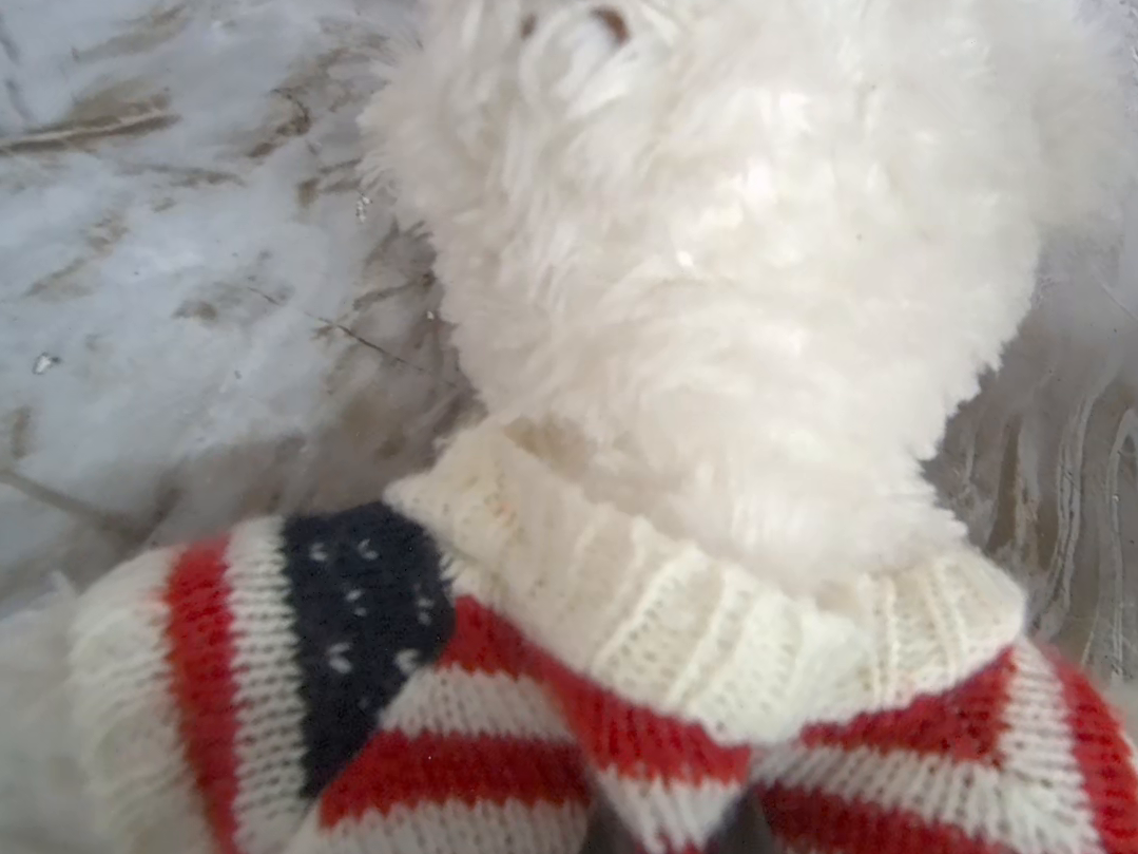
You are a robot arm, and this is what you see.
Query: Someone meant to say 'the left one' of the teddy bear located at (737, 125) and the sleeve located at (246, 652), as the camera sees them, but said 'the right one' by mistake. Which did they intend, the sleeve located at (246, 652) or the teddy bear located at (737, 125)?
[1] the sleeve
[2] the teddy bear
Result: [1]
Query: Pushing the sleeve located at (246, 652) over toward the teddy bear located at (737, 125): left or right, camera view?
[1] left
[2] right
Result: [2]
Query: To move the sweater located at (372, 691) toward the frame edge it is already nearest, should the wrist yaw left or right?
[1] left
[2] right
Result: [2]
